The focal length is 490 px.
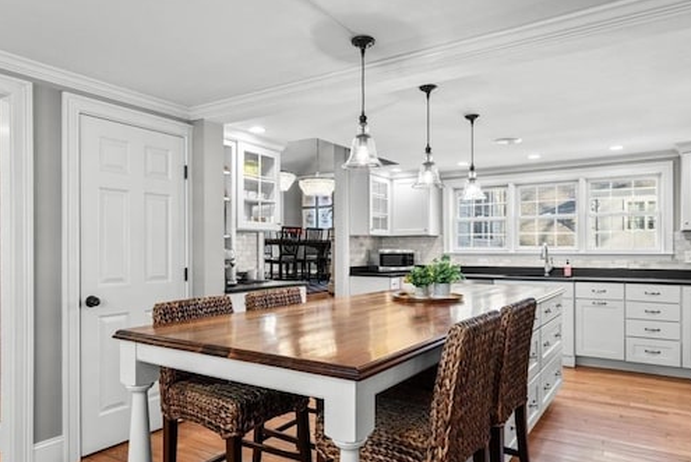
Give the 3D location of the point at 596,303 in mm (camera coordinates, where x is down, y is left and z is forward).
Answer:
(726, -2515, 4740)

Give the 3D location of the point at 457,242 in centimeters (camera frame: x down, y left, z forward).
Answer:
(15, -148, 642)

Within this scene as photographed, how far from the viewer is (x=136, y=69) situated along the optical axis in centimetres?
288

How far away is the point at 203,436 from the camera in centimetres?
322

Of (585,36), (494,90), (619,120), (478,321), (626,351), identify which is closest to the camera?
(478,321)

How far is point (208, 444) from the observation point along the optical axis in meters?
3.08

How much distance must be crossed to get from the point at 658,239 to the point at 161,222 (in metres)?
4.92

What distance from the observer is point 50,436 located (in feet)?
9.31

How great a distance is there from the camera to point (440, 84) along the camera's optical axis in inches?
122

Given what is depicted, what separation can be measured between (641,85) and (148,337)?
315 centimetres

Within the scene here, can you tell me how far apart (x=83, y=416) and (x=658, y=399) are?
13.6ft

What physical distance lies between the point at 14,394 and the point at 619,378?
15.2 feet

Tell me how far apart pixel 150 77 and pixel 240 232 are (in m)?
1.97

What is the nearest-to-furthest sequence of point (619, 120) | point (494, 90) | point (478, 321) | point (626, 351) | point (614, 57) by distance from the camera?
point (478, 321), point (614, 57), point (494, 90), point (619, 120), point (626, 351)

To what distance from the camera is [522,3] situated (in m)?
2.07

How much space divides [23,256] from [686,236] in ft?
18.7

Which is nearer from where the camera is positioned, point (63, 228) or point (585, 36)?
point (585, 36)

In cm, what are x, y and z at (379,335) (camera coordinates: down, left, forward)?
(39, -13, 181)

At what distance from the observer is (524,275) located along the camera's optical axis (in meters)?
5.50

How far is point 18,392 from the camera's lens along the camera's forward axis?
2.73 meters

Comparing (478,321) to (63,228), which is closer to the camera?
(478,321)

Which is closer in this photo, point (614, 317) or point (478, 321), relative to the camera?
point (478, 321)

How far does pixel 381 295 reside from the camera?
10.7 feet
